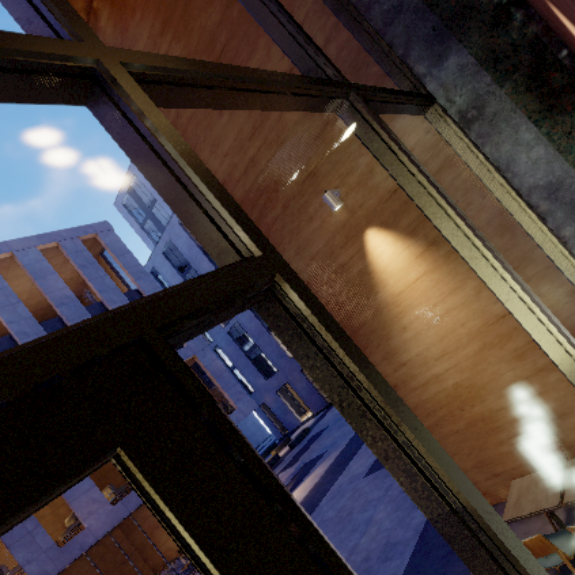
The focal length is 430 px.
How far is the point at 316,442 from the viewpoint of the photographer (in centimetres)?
2444

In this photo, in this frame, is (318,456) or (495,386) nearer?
(495,386)

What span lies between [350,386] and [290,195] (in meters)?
5.04

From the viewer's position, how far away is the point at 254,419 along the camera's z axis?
5360 cm

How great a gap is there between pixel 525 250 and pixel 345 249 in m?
2.26

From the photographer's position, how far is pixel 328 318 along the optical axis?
152 centimetres

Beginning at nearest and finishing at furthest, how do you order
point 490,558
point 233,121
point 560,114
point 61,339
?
point 61,339, point 490,558, point 560,114, point 233,121

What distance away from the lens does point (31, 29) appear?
182cm

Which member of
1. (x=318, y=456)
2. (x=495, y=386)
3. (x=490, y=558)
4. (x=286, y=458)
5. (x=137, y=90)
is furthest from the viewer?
(x=286, y=458)

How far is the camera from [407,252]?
18.0ft

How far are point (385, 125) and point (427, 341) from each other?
3.34 metres

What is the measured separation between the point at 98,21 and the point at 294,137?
3897mm

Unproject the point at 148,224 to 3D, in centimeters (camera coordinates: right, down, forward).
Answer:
(-1302, -577, 4366)

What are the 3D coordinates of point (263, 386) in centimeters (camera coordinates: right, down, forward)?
(-203, 899, 3863)

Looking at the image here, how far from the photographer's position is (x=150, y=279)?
23360 mm

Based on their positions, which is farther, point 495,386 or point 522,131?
point 495,386

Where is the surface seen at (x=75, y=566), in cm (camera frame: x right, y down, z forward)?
(-966, 1287, 1994)

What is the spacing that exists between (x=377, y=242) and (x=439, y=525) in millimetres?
4539

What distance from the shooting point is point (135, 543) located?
2253 centimetres

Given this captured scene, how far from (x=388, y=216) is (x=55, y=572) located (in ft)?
51.9

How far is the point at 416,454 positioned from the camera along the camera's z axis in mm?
1384

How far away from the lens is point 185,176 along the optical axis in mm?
1598

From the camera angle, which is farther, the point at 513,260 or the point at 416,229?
the point at 416,229
